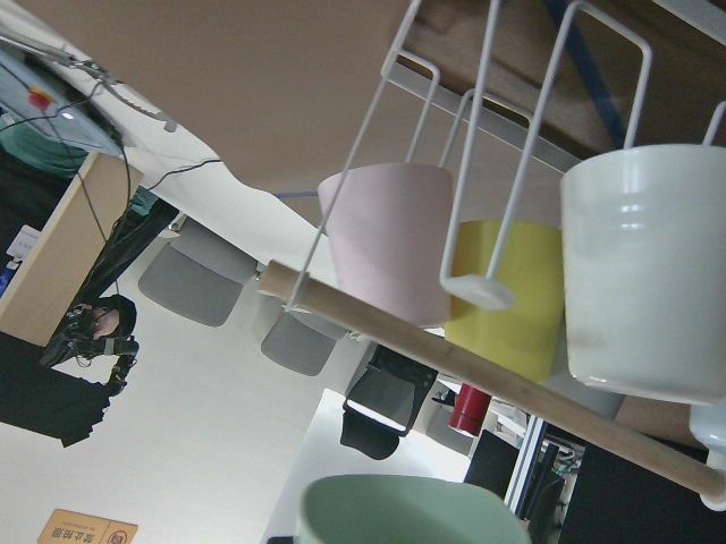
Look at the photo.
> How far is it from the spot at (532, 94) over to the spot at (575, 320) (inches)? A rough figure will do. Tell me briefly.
About 6 inches, straight-line.
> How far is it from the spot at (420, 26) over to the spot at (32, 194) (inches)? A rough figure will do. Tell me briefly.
About 49 inches, straight-line.
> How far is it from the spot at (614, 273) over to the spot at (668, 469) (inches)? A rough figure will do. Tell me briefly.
About 5 inches, straight-line.
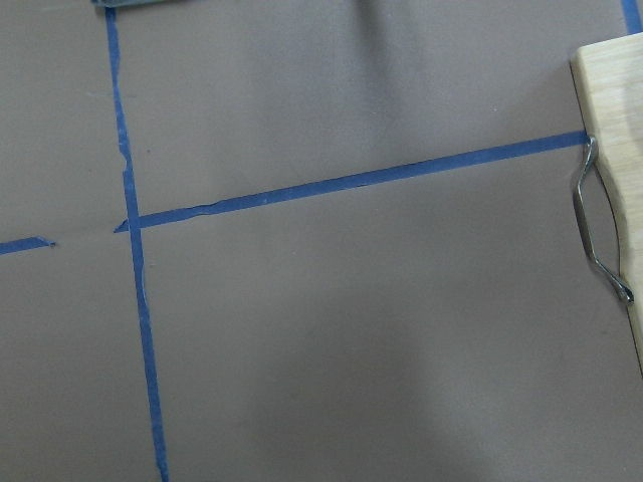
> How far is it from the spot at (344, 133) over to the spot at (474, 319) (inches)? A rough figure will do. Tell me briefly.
About 7 inches, straight-line.
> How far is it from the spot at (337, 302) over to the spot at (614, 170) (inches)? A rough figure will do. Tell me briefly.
About 8 inches, straight-line.
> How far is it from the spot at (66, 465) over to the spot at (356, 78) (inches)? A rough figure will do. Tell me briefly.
About 16 inches, straight-line.
